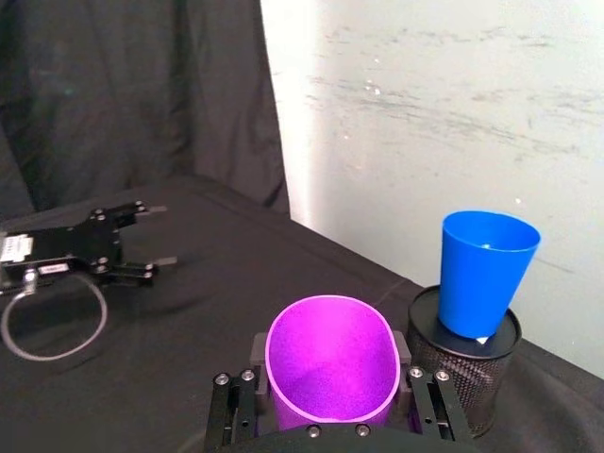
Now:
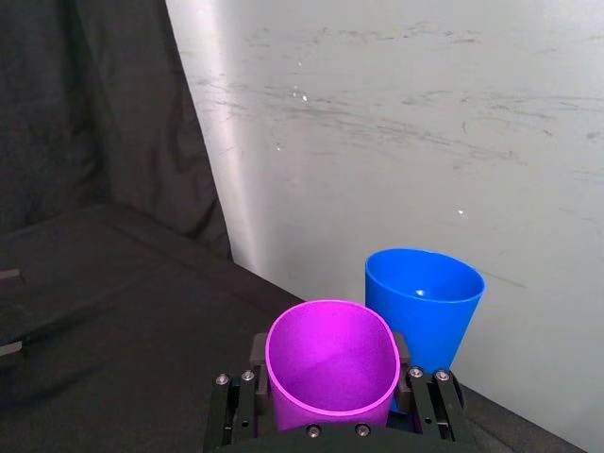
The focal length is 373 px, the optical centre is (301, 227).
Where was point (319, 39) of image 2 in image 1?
[397, 38]
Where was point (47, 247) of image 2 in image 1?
[149, 206]
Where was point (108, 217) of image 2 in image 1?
[195, 186]
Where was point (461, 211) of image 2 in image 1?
[518, 200]
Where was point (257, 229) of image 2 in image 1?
[315, 212]
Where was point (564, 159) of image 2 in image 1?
out of view
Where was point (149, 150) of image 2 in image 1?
[230, 131]
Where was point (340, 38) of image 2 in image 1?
[418, 38]
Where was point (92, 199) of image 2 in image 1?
[179, 171]
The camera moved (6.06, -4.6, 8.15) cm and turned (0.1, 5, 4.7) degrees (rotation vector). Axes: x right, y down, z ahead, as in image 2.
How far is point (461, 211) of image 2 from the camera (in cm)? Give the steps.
Match in image 1: (518, 200)
Lens distortion: small
With the camera's turn undone = (518, 200) rotated by (-0.1, -5, -4.7) degrees = (474, 186)
Parallax in y = 186 - 211 = -25 px
Pixels from centre = 186 - 227 = -41 px
Depth = (focal length · move down - pixels from centre · move ahead) / parallax = (373 · (-4.6) - (-41) · 8.15) / (-25) = (-1715.8 - (-334.15)) / (-25) = -1381.65 / (-25) = 55.3 cm
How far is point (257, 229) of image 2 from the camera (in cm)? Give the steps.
Match in image 1: (315, 212)
Lens distortion: small
With the camera's turn undone = (315, 212) rotated by (-0.1, -5, -4.7) degrees = (281, 213)
Parallax in x = 281 - 257 = 24 px
Pixels from centre = 281 - 301 = -20 px
Depth = (focal length · move right - pixels from centre · move ahead) / parallax = (373 · 6.06 - (-20) · 8.15) / 24 = (2260.38 - (-163)) / 24 = 2423.38 / 24 = 101.0 cm
